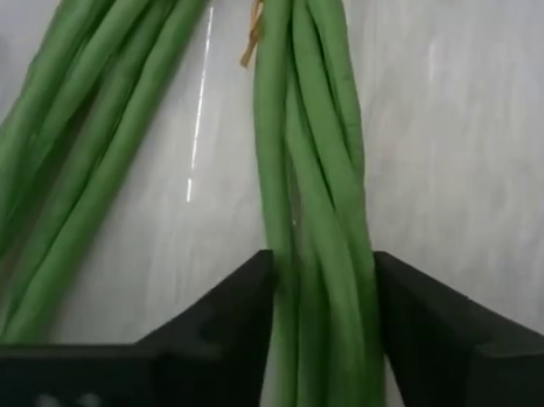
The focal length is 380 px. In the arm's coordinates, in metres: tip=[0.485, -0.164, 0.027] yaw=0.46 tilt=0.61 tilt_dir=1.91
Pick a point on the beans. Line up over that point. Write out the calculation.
Beans: at (321, 293)
Going straight down, the gripper lands at: (324, 266)
Error right in the image ≈ -0.001 m
Error up in the image ≈ -0.007 m
Image right, in the arm's axes = (cos(yaw), sin(yaw)) = (cos(0.46), sin(0.46)) = (0.896, 0.444)
Image up, in the arm's axes = (-sin(yaw), cos(yaw)) = (-0.444, 0.896)
Move = error right × image right + error up × image up = -0.001 × (0.896, 0.444) + (-0.007) × (-0.444, 0.896) = (0.002, -0.007) m
Goal = tip + move = (0.485, -0.164) + (0.002, -0.007) = (0.487, -0.171) m
Length of the move = √(0.002² + (-0.007)²) = 0.007 m
Lined up already (within 0.02 m)? 0.007 < 0.02, so yes
